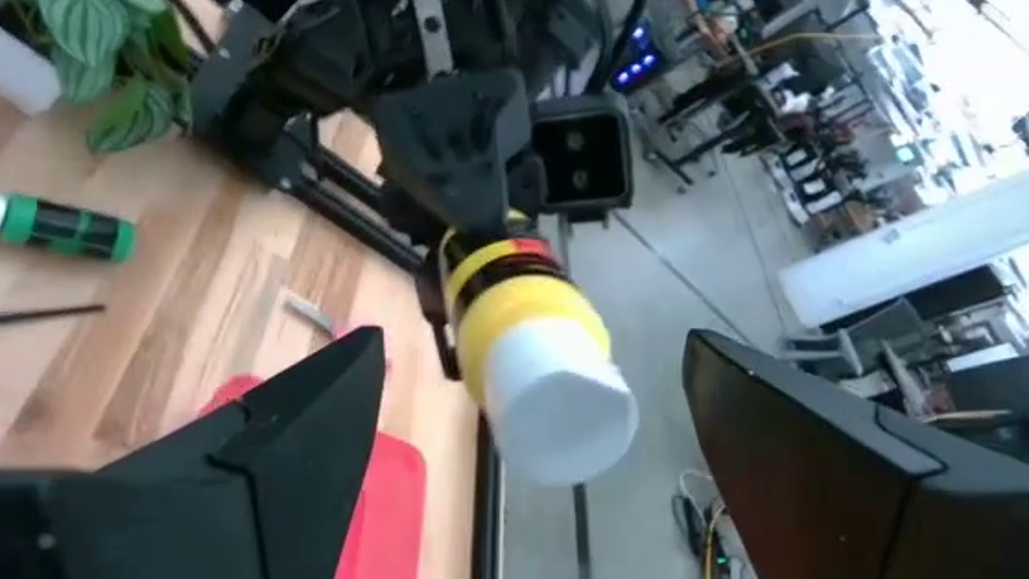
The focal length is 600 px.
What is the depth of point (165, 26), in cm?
43.2
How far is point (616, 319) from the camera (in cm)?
327.6
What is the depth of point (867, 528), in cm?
6.3
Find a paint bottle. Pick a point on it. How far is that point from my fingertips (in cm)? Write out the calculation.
Where the fingertips would meet: at (538, 351), depth ~ 10.9 cm
Paint bottle: at (26, 220), depth ~ 39.1 cm
Ahead = object depth - fingertip depth = 39.1 - 10.9 = 28.2 cm
Right of the fingertips ~ -31.0 cm
Down from the fingertips ~ -3.8 cm
Total distance = sqrt(ahead**2 + right**2 + down**2) = sqrt(28.2**2 + (-31.0)**2 + (-3.8)**2) = 42.1 cm
